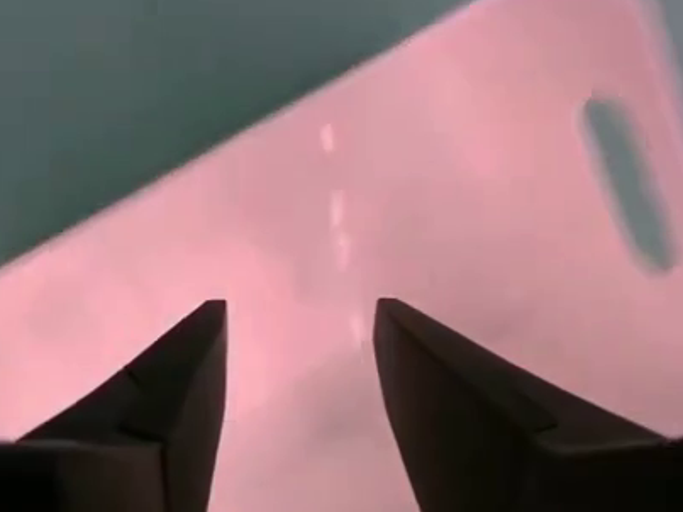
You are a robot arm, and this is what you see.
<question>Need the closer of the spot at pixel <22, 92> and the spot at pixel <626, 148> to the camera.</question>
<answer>The spot at pixel <22, 92>, I think.</answer>
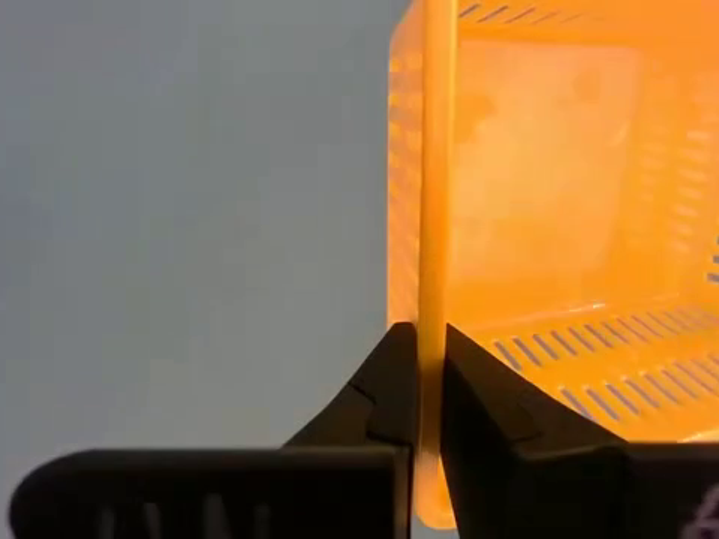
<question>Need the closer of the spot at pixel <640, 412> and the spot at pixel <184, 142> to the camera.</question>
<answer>The spot at pixel <640, 412>, I think.</answer>
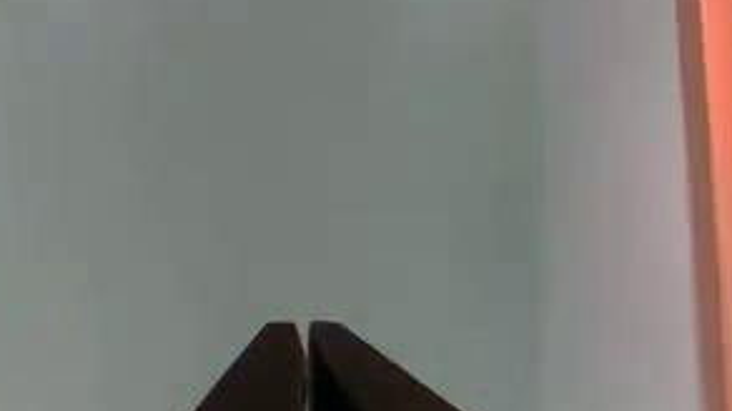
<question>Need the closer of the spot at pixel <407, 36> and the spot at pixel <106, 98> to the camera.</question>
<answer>The spot at pixel <106, 98>, I think.</answer>
